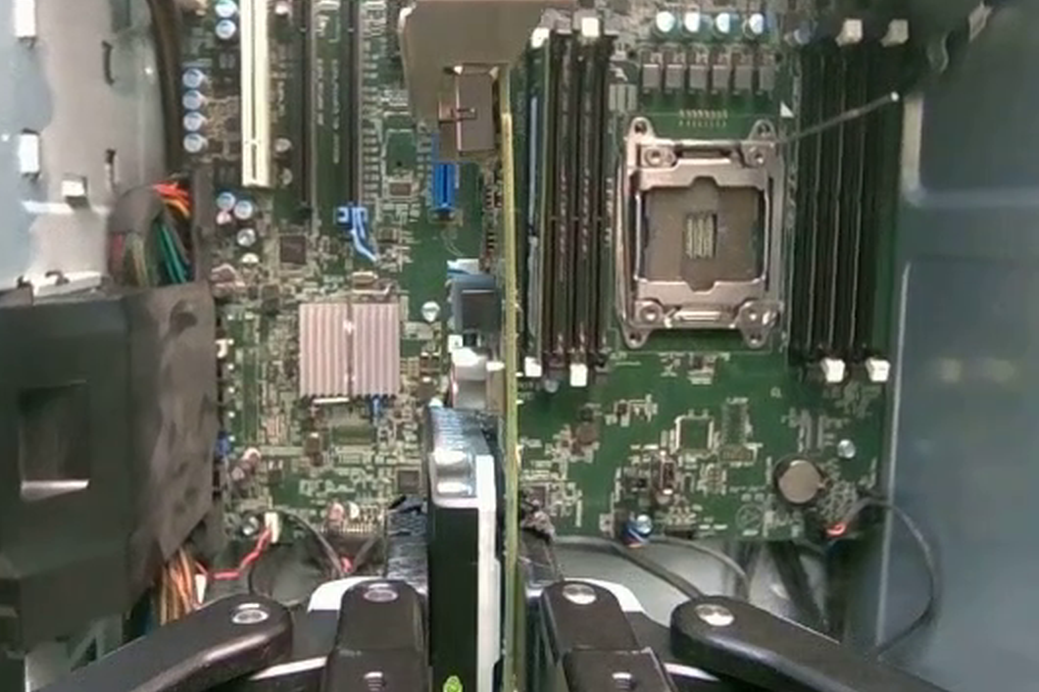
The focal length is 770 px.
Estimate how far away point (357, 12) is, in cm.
33.2
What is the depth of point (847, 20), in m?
0.32
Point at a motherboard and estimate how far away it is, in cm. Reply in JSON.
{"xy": [702, 251], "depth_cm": 34.6}
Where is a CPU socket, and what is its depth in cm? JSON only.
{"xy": [702, 200], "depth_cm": 34.4}
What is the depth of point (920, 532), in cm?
33.3
